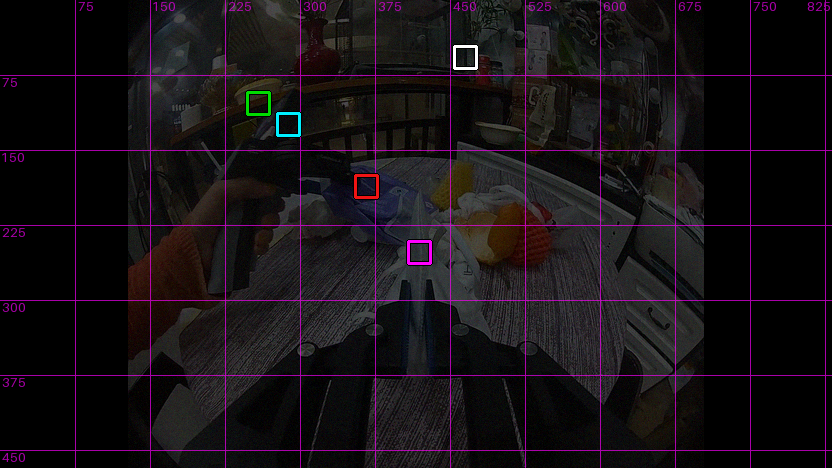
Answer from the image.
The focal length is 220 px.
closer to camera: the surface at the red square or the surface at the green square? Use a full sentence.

Of the surface at the red square and the surface at the green square, nearest the camera position is the surface at the red square.

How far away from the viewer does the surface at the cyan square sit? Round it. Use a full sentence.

Seen from the camera, the surface at the cyan square lies at a depth of 7 inches.

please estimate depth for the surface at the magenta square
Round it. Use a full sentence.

The surface at the magenta square appears at a camera distance of 4 inches.

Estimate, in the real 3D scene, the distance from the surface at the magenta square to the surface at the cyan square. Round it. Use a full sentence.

The distance from the surface at the magenta square to the surface at the cyan square is 7 inches.

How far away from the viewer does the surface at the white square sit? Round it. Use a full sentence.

From the lens, the surface at the white square is about 33 inches away.

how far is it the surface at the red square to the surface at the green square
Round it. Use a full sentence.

The surface at the red square and the surface at the green square are 24 inches apart.

